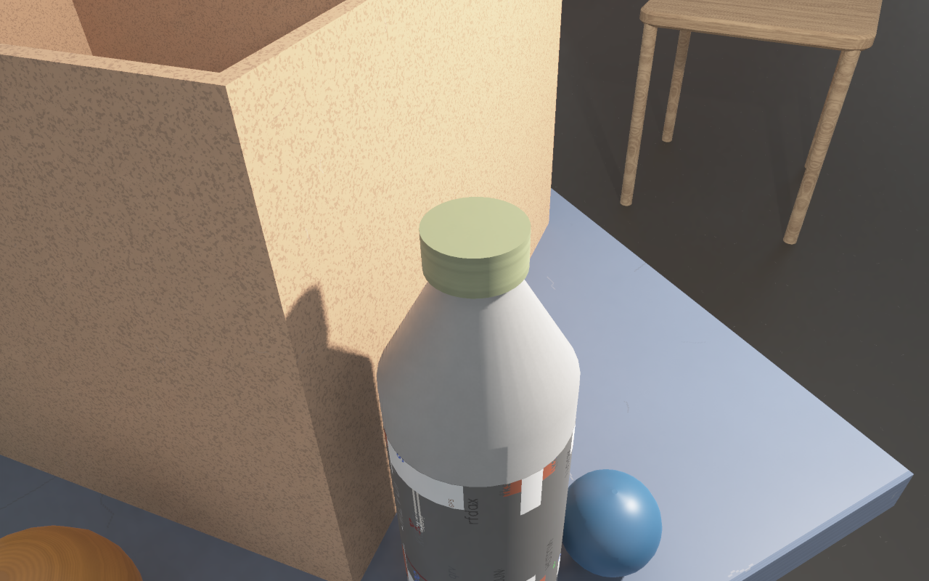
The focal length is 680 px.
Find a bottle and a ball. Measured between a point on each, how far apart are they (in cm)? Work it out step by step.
Bottle: pixel (478, 405), depth ≈ 18.7 cm
Ball: pixel (611, 523), depth ≈ 26.3 cm
Offset in the image plane ≈ 7.9 cm
Depth offset = 26.3 − 18.7 = 7.6 cm
Straight-line distance = √(offset in the image plane² + depth offset²) = √(7.9² + 7.6²) = 11.0 cm
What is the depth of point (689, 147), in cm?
188.7
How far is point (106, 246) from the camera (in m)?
0.20
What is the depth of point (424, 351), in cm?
19.0
